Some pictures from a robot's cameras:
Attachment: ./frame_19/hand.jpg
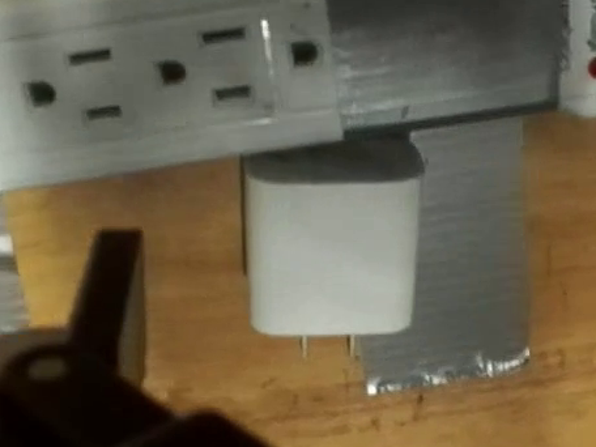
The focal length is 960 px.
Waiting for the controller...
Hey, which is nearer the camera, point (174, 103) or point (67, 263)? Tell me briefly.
Point (174, 103), it seems.
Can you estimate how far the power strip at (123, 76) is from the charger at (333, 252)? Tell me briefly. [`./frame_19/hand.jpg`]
approx 63 millimeters
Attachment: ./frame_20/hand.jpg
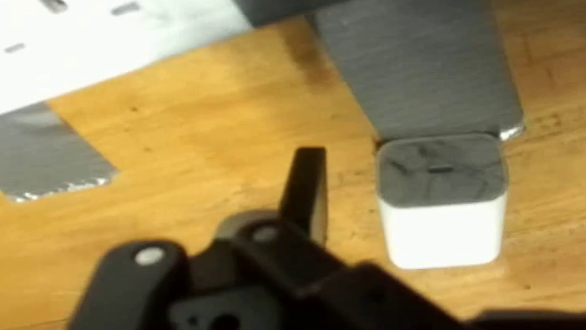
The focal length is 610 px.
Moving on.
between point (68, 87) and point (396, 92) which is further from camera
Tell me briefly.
Point (396, 92) sits farther back.
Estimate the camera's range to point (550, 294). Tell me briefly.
Its depth is about 298 millimeters.
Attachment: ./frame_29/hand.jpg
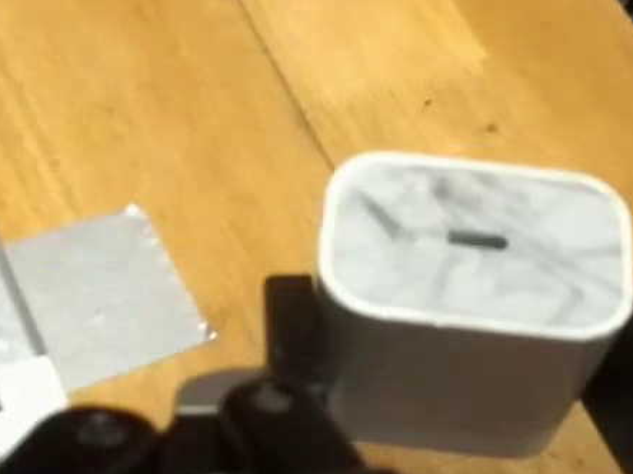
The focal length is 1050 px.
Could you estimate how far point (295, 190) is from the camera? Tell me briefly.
Depth: 319 millimeters.
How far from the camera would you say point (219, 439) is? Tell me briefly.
Maybe 123 millimeters.
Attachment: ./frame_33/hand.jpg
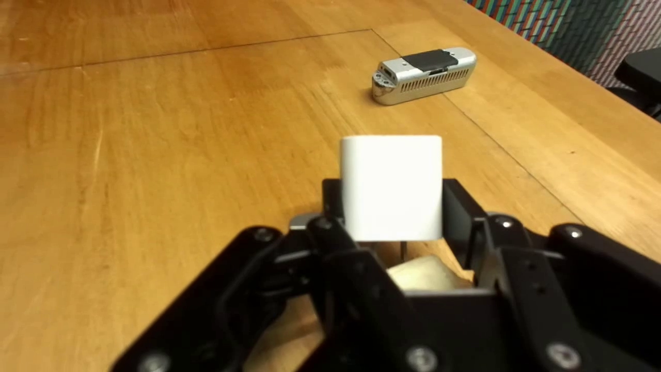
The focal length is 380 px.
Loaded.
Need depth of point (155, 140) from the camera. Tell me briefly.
Around 227 millimeters.
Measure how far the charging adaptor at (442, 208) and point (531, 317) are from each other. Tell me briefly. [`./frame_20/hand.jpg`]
Just about 97 millimeters.
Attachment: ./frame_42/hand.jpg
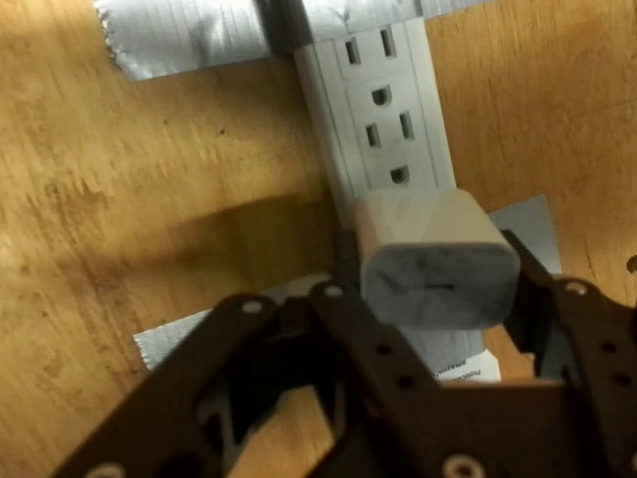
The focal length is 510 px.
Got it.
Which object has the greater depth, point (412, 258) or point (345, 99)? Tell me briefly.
I'd go with point (345, 99).
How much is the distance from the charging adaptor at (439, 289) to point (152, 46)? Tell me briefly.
Close to 131 millimeters.
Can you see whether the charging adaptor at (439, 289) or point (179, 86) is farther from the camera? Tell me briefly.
That would be point (179, 86).
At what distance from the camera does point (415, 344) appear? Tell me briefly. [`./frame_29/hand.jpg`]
Point (415, 344) sits about 143 millimeters away.
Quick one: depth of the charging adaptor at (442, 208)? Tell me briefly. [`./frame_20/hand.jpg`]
About 185 millimeters from the camera.
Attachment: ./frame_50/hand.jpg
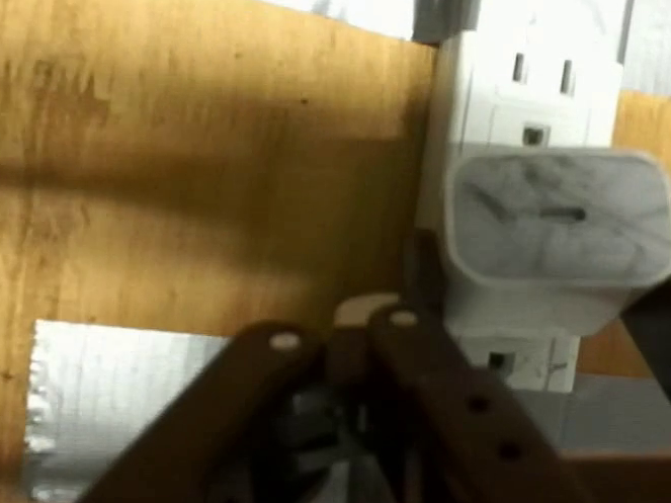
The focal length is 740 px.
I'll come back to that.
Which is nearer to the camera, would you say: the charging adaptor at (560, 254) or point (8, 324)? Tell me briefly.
I'd say the charging adaptor at (560, 254).
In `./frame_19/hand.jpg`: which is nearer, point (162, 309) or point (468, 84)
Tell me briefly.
That's point (468, 84).
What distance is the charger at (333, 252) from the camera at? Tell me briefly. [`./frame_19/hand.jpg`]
Looks like 225 millimeters.
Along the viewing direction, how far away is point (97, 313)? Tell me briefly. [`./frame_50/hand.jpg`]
Somewhere near 200 millimeters.
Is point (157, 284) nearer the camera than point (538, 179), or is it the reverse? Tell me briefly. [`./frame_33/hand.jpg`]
Point (157, 284) is the nearer one.
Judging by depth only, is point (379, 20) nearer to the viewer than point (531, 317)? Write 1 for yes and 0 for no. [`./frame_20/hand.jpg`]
0
